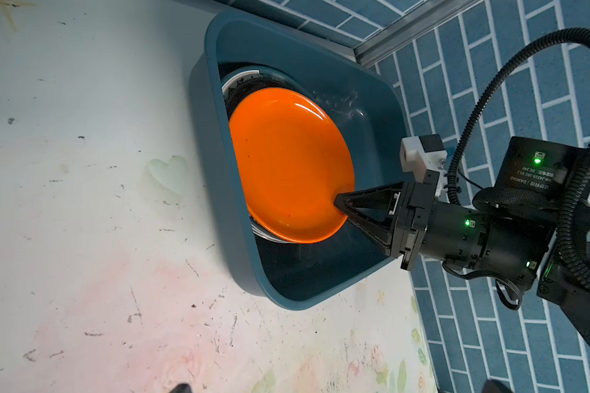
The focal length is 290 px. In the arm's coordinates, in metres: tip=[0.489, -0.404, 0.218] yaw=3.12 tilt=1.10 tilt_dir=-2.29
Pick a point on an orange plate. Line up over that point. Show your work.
Orange plate: at (291, 149)
Going straight down, the gripper lands at: (127, 345)
Error right in the image ≈ 0.103 m
Error up in the image ≈ 0.176 m
Image right, in the arm's axes = (cos(yaw), sin(yaw)) = (cos(3.12), sin(3.12)) = (-1.000, 0.022)
Image up, in the arm's axes = (-sin(yaw), cos(yaw)) = (-0.022, -1.000)
Move = error right * image right + error up * image up = 0.103 * (-1.000, 0.022) + 0.176 * (-0.022, -1.000) = (-0.107, -0.174) m
Target = tip + move = (0.489, -0.404) + (-0.107, -0.174) = (0.382, -0.578) m
Length of the move = sqrt((-0.107)^2 + (-0.174)^2) = 0.204 m
Lined up already (within 0.02 m)? 0.204 >= 0.02, so no
